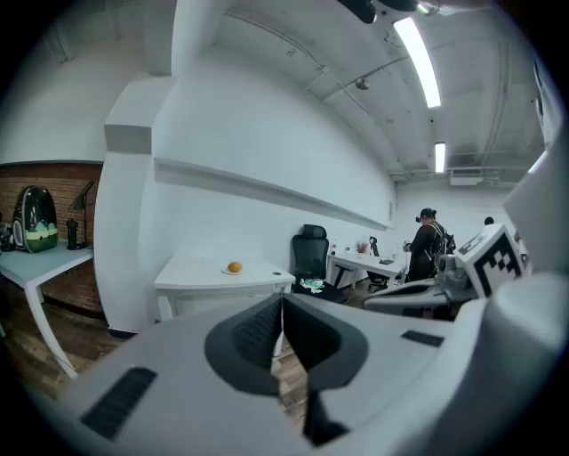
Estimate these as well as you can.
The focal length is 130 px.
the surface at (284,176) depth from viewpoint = 130 cm
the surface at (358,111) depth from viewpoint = 170 cm
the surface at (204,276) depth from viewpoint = 66 cm
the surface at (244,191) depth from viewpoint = 124 cm
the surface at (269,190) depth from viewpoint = 139 cm
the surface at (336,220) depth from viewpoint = 205 cm
